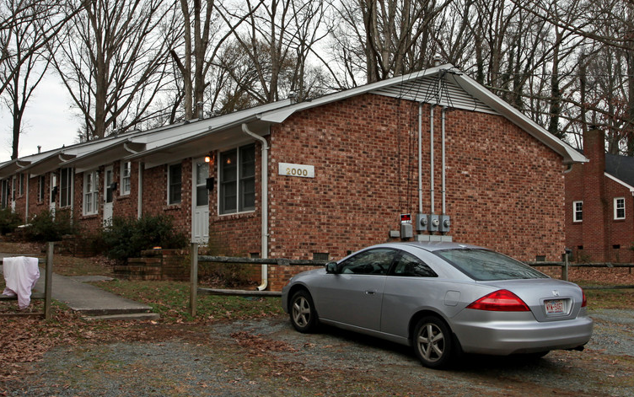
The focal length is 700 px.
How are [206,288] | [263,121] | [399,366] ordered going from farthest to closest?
[263,121], [206,288], [399,366]

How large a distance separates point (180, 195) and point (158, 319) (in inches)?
321

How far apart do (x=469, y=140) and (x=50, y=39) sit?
22020 millimetres

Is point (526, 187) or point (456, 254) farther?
point (526, 187)

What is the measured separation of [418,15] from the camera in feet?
82.9

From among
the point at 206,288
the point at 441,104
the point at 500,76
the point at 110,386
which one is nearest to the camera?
the point at 110,386

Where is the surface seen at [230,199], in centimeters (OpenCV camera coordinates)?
(-200, 2, 1617)

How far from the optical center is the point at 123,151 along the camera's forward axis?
63.7ft

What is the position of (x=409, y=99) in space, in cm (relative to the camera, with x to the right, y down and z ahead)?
(221, -240, 1696)

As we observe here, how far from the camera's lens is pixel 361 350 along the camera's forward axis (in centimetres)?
847

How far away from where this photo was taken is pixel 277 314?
11.4m

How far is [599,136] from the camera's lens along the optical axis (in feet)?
99.9

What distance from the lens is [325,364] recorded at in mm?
7651

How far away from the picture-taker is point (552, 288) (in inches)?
294

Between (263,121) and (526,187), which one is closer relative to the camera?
(263,121)

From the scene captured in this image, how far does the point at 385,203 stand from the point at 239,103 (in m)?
25.2

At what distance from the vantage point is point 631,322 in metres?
12.1

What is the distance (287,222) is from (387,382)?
8.02 metres

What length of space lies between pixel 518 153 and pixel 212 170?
26.7 feet

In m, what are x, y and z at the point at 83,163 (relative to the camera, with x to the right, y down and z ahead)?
(-7.65, -1.13, 22.71)

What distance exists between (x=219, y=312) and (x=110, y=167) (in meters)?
12.0

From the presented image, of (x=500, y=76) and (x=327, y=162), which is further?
(x=500, y=76)

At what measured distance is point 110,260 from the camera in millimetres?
18249
